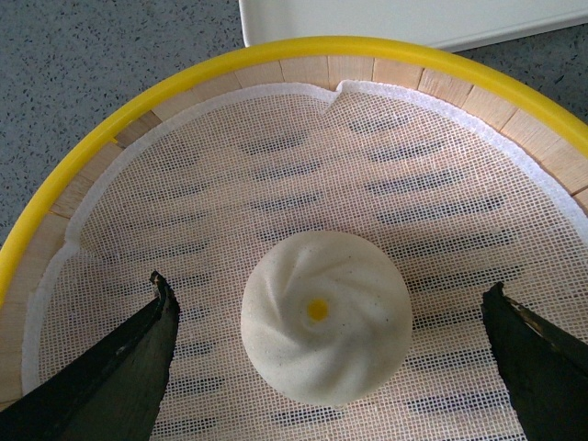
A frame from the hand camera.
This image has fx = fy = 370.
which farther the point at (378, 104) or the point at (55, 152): The point at (55, 152).
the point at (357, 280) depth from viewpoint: 4.3 in.
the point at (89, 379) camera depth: 2.6 in.
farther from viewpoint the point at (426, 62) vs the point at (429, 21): The point at (429, 21).
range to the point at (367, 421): 5.0 in.
